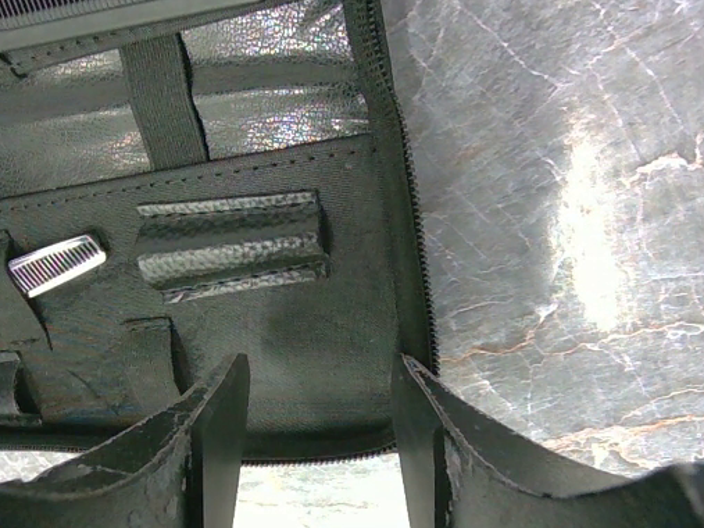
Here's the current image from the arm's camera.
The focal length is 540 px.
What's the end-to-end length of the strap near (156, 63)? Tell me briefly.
About 3.2 centimetres, I think.
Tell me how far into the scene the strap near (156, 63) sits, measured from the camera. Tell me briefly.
13.6 centimetres or so.
